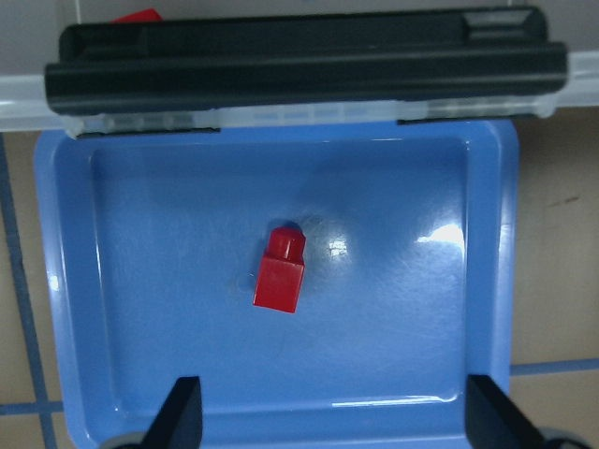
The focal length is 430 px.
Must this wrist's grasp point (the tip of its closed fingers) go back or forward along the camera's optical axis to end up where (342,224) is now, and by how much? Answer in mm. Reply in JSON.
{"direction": "forward", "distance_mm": 167}

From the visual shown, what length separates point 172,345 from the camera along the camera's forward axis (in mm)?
338

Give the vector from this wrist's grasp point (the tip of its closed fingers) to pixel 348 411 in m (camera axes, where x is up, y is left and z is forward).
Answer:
(-0.092, -0.024, 0.187)

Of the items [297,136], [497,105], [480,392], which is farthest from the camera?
[297,136]

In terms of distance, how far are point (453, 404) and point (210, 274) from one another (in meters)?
0.222

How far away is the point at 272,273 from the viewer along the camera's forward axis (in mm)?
305

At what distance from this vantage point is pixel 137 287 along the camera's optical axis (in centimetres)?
32.9

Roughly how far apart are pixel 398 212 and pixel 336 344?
115 mm

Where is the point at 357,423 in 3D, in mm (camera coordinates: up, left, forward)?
(-157, -43, 341)

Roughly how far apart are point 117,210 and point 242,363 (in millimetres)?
151

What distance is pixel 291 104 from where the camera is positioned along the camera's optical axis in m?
0.149

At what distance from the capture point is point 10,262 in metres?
0.324

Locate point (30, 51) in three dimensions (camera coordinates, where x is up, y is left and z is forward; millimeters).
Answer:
(118, 187, 295)

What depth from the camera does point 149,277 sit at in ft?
1.079

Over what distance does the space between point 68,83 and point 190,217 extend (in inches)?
7.37

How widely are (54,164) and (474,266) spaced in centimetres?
31.0

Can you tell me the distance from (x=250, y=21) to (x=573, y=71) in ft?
0.367

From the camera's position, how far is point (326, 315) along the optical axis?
33.8 centimetres

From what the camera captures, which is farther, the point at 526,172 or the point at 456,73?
the point at 526,172

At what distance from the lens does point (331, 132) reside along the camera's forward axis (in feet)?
1.030

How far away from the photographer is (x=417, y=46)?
0.146 metres

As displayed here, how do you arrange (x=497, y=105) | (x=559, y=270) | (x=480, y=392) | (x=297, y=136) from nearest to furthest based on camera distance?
1. (x=480, y=392)
2. (x=497, y=105)
3. (x=297, y=136)
4. (x=559, y=270)

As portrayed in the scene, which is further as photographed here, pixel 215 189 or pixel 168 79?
pixel 215 189

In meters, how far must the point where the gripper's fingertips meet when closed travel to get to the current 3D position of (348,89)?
0.105

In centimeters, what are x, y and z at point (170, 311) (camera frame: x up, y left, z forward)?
(-6.7, 10.2, 33.4)

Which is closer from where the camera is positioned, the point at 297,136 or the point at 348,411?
the point at 297,136

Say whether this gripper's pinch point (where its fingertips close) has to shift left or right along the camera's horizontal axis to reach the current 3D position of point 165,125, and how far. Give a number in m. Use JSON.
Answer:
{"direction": "left", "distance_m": 0.061}
